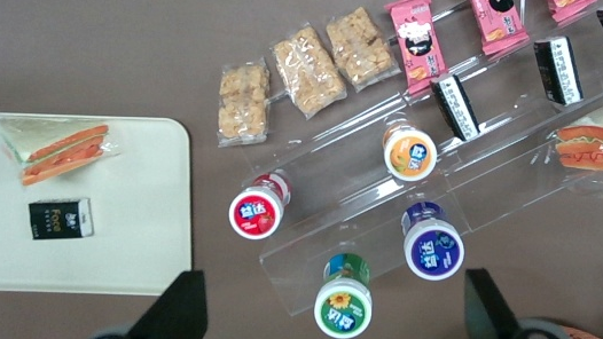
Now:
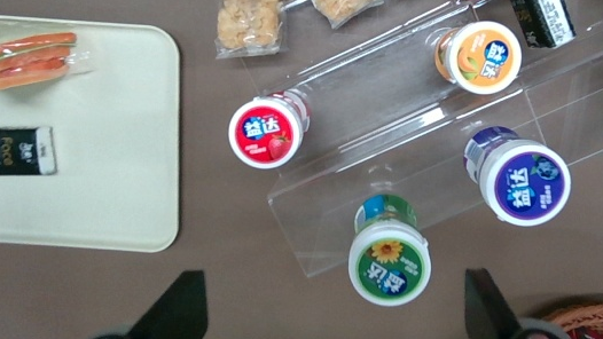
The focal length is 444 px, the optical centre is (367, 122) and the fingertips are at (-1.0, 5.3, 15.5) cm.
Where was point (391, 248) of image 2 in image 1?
[343, 298]
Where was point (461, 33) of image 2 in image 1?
[392, 139]
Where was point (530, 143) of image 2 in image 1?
[434, 223]
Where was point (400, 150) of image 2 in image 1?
[355, 220]
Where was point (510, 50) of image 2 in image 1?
[428, 150]
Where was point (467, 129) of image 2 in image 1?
[403, 203]
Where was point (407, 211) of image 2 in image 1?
[360, 266]
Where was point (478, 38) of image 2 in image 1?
[404, 142]
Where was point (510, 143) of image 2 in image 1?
[422, 223]
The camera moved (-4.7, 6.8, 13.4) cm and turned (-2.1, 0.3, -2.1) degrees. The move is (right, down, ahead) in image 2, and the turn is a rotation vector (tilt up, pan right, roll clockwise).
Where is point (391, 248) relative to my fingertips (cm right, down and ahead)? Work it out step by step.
Match in image 1: (343, 298)
Lens distortion: small
Corrected for the turn = (343, 298) rotated by (2.1, -0.3, 2.1) degrees = (335, 278)
Parallax in x = 335 - 391 = -56 px
Pixels from centre = 335 - 367 = -32 px
Depth = (focal length * move right - pixels from centre * move ahead) / parallax = (444 * (-4.7) - (-32) * 13.4) / (-56) = (-2086.8 - (-428.8)) / (-56) = -1658 / (-56) = 29.6 cm
Right of the camera = (x - centre x) * depth / focal length = (391 - 367) * 29.6 / 444 = 1.6 cm
Down from the camera = (y - centre y) * depth / focal length = (248 - 122) * 29.6 / 444 = 8.4 cm
From the fingertips = (right, down, depth) - fingertips = (1.6, 8.4, 29.6) - (-1.0, 5.3, 15.5) = (2.6, 3.1, 14.1) cm
Would the fingertips close on that exact spot? no
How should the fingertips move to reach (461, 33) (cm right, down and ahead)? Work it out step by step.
Match in image 1: (392, 139)
Lens distortion: small
Corrected for the turn = (392, 139) rotated by (2.1, -0.3, 2.1) degrees = (389, 124)
Parallax in y = 124 - 33 = 91 px
Pixels from centre = 124 - 122 = 2 px
Depth = (focal length * move down - pixels from centre * move ahead) / parallax = (444 * 6.8 - 2 * 13.4) / 91 = (3019.2 - 26.8) / 91 = 2992.4 / 91 = 32.9 cm
Right of the camera = (x - centre x) * depth / focal length = (461 - 367) * 32.9 / 444 = 7.0 cm
Down from the camera = (y - centre y) * depth / focal length = (33 - 122) * 32.9 / 444 = -6.6 cm
From the fingertips = (right, down, depth) - fingertips = (7.0, -6.6, 32.9) - (-1.0, 5.3, 15.5) = (8.0, -11.9, 17.4) cm
Would the fingertips close on that exact spot? no
